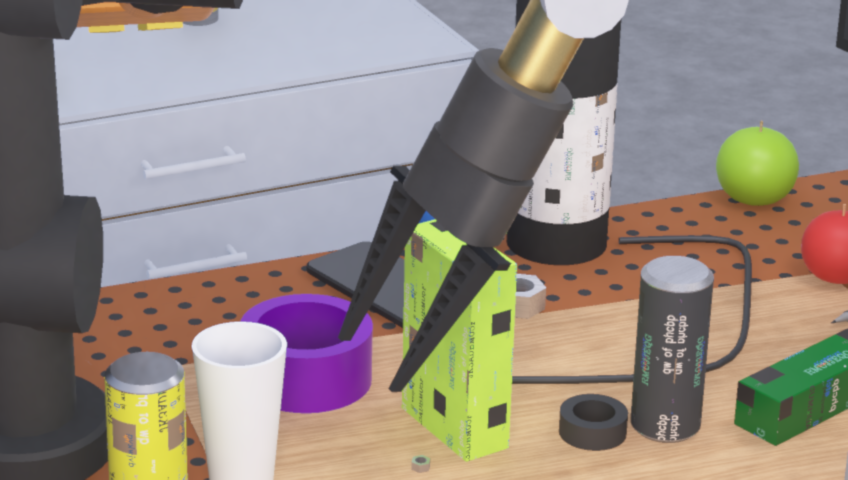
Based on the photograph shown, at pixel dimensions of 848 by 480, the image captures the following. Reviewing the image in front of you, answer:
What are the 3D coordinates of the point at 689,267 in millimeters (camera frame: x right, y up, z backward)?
(194, -20, -1705)

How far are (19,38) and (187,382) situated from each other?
38.1 cm

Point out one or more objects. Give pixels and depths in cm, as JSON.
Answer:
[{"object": "cup", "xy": [240, 398], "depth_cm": 162.0}, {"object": "nut", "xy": [420, 464], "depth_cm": 169.4}]

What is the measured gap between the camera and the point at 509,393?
1707mm

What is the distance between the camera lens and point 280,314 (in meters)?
1.823

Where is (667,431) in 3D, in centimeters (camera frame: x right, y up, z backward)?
(18.1, -14.2, -173.2)

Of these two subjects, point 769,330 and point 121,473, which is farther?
point 769,330

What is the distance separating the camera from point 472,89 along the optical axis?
4.820 feet

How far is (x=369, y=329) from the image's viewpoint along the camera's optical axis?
5.866ft

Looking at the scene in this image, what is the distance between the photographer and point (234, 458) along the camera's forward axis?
1648 mm

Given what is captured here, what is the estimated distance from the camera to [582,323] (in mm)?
1904

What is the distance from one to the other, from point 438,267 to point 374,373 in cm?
17.5

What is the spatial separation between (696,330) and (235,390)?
341 millimetres

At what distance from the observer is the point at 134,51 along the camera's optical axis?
280.1 cm

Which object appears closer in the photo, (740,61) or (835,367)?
(835,367)

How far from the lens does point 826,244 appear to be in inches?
76.52

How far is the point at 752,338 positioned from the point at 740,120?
7.943 feet
